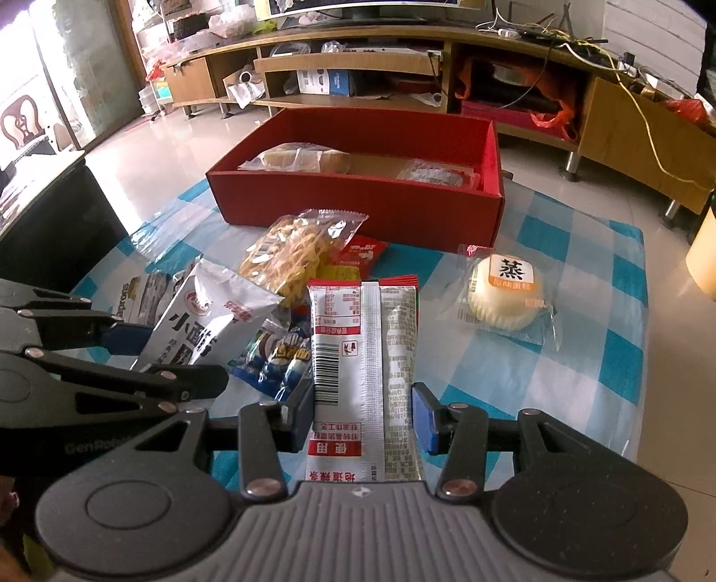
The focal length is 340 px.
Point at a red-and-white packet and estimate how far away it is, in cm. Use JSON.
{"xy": [354, 435], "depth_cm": 13.3}
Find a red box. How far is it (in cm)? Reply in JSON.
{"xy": [408, 213], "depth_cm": 27.3}
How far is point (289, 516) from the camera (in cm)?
4.8
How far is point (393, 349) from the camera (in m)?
0.149
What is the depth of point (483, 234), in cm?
26.8
